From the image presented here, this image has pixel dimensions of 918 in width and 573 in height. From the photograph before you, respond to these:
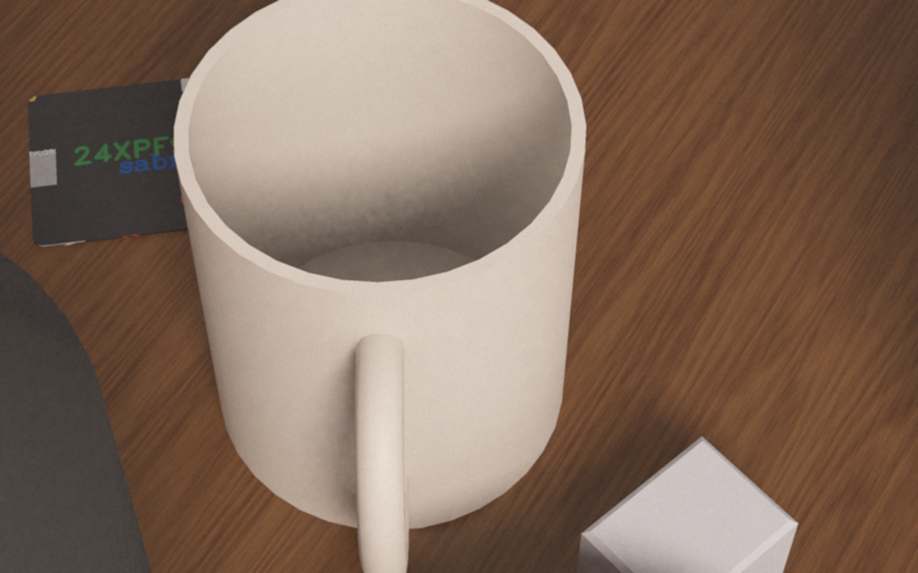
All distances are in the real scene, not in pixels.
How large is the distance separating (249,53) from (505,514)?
0.421ft

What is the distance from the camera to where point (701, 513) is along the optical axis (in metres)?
0.432

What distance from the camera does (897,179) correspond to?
1.723 feet

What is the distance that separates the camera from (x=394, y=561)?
0.397 m

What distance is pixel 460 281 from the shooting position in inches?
15.06

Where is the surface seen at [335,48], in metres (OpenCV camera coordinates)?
(-0.029, -0.056, 0.443)

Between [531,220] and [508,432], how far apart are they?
0.056 metres

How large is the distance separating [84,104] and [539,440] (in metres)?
0.170

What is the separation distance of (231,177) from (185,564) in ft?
0.307

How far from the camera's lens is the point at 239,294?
0.400 metres

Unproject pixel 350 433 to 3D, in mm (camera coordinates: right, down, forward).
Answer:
(-24, 33, 425)

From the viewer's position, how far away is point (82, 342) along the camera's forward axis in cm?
49.2

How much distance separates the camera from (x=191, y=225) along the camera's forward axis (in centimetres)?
40.6

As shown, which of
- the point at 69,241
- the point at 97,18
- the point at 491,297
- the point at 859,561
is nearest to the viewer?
the point at 491,297

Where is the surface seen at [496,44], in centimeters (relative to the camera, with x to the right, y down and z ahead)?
(0.9, -5.5, 43.1)

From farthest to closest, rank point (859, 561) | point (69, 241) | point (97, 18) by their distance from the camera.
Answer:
1. point (97, 18)
2. point (69, 241)
3. point (859, 561)

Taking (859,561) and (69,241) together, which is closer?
(859,561)

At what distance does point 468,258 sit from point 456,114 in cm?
5.6

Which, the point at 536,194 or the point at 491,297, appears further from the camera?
the point at 536,194

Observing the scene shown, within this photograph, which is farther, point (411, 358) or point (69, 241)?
point (69, 241)

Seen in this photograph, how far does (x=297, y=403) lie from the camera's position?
16.61 inches

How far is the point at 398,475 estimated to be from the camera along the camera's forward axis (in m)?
0.383

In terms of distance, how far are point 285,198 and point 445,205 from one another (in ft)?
0.139
